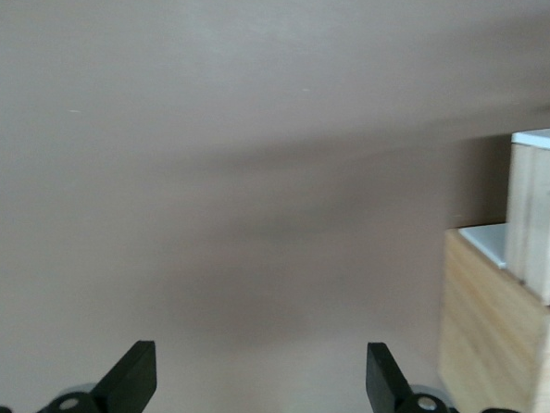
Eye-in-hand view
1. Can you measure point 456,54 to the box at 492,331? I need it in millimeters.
That's roughly 312mm.
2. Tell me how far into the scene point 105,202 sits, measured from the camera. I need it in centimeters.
It's about 46cm away.
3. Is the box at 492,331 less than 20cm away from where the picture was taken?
nope
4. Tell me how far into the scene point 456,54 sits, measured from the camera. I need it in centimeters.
Roughly 40cm.
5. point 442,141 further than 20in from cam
nope
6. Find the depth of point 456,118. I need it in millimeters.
Around 425mm.
